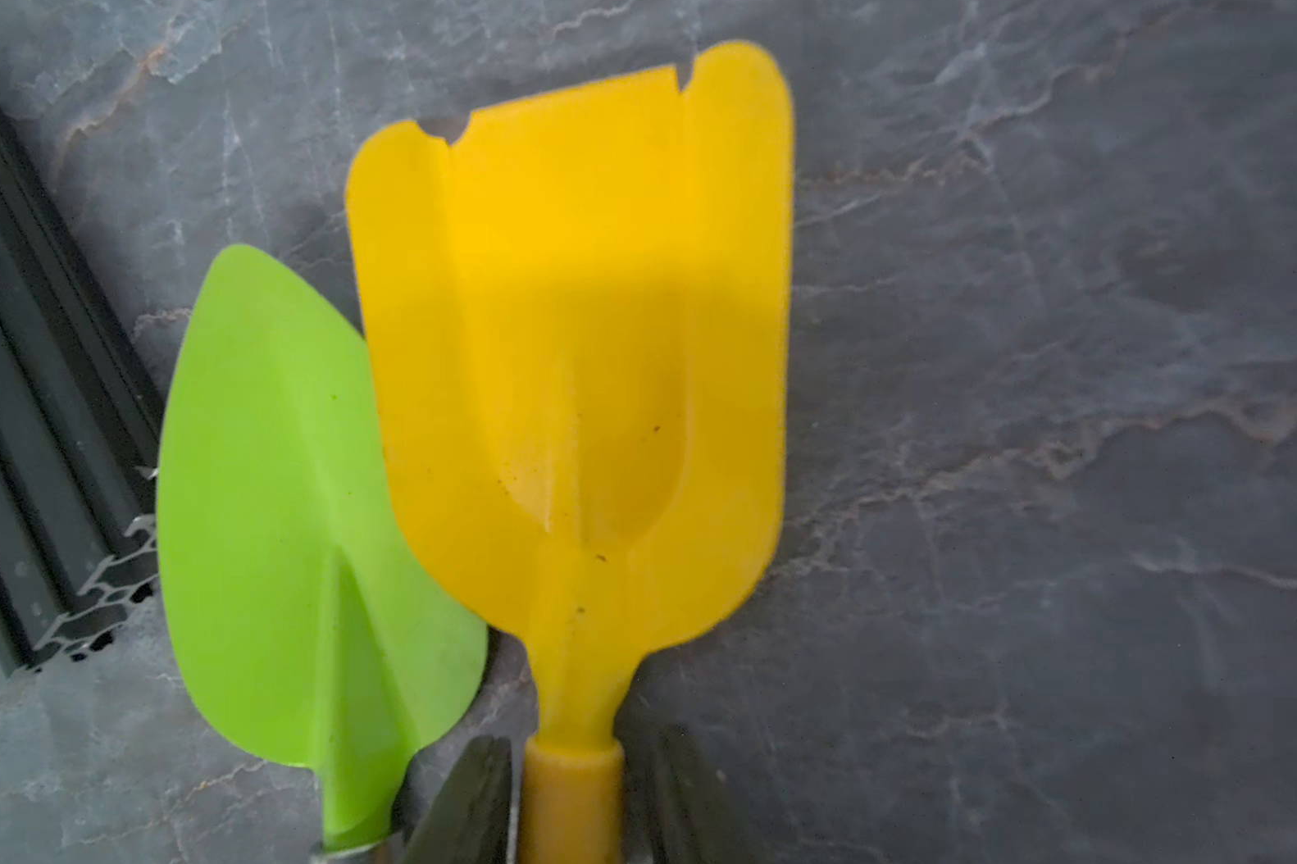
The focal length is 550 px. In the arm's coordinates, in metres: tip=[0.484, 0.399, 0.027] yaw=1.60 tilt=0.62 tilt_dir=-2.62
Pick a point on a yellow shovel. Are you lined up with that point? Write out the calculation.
Yellow shovel: pixel (571, 328)
Spot straight below the gripper: (581, 779)
Gap right in the picture ≈ 0.000 m
Gap up in the picture ≈ 0.072 m
Picture right, in the arm's axes = (cos(yaw), sin(yaw)) = (cos(1.60), sin(1.60)) = (-0.029, 1.000)
Picture up, in the arm's axes = (-sin(yaw), cos(yaw)) = (-1.000, -0.029)
Move = gap right × picture right + gap up × picture up = 0.000 × (-0.029, 1.000) + 0.072 × (-1.000, -0.029) = (-0.072, -0.002) m
Goal = tip + move = (0.484, 0.399) + (-0.072, -0.002) = (0.412, 0.397) m
Length of the move = √((-0.072)² + (-0.002)²) = 0.072 m
Lined up (within 0.02 m)? 0.072 ≥ 0.02, so no
